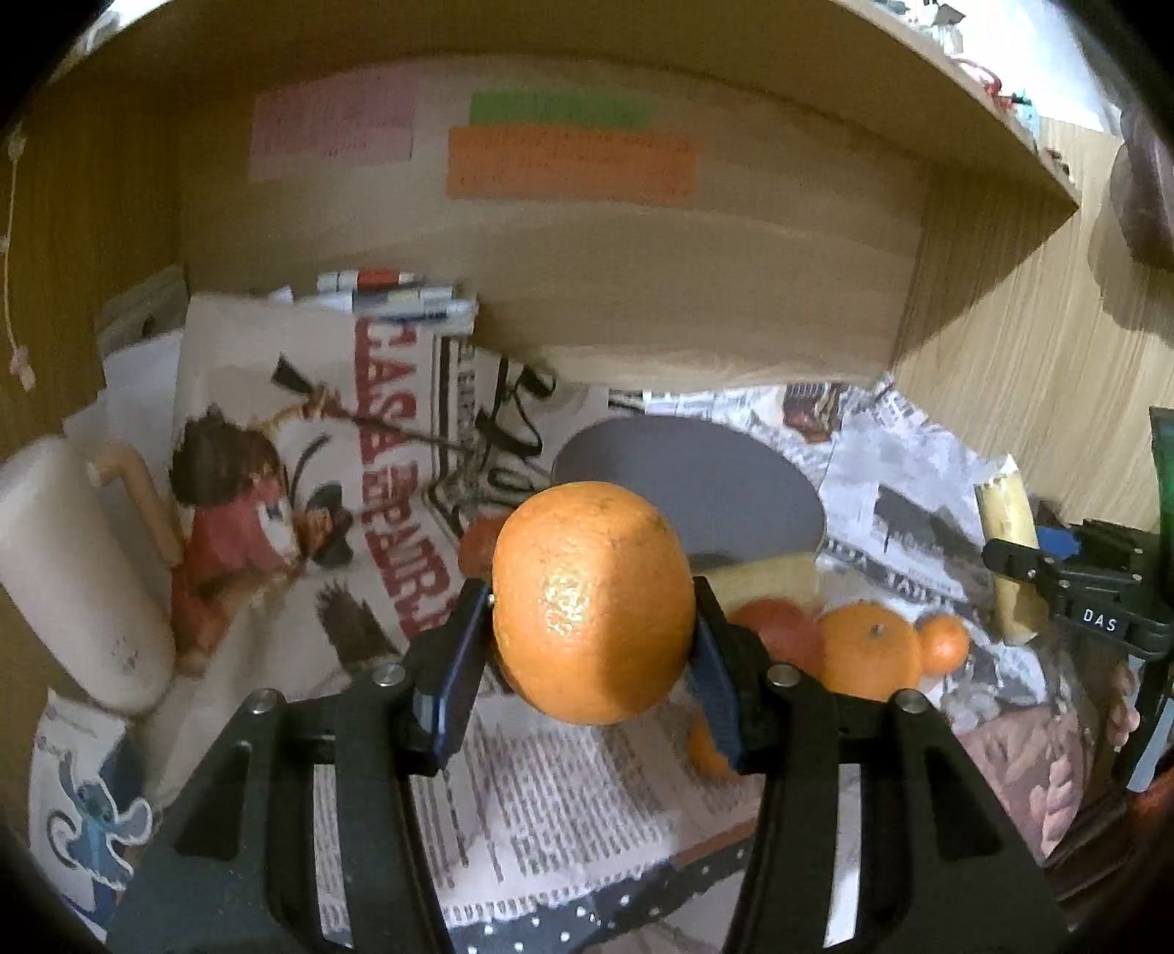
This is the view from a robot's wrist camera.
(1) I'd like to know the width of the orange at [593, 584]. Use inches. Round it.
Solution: approx. 2 in
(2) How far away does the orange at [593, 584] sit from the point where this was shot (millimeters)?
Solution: approx. 90 mm
